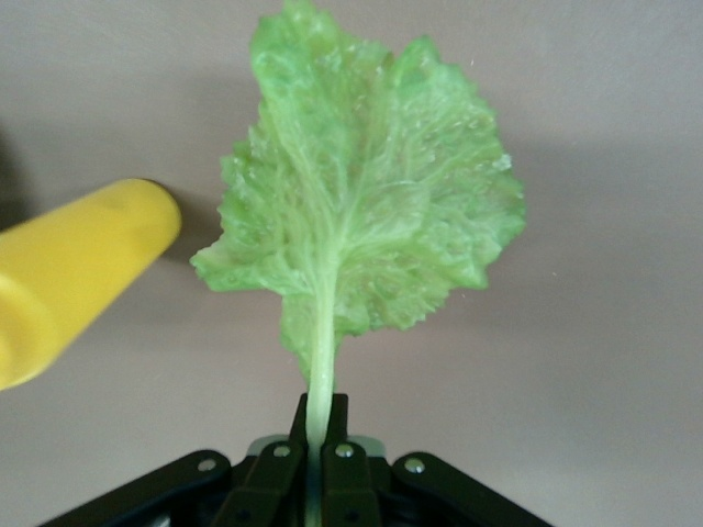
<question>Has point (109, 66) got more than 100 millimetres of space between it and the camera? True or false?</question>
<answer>true</answer>
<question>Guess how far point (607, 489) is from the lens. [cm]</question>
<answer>37.9 centimetres</answer>
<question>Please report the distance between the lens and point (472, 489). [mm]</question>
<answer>100 millimetres</answer>
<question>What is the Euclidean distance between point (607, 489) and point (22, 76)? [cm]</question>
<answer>53.1 centimetres</answer>
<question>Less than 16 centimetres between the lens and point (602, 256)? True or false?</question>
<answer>false</answer>
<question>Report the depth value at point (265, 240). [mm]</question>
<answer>146 millimetres</answer>
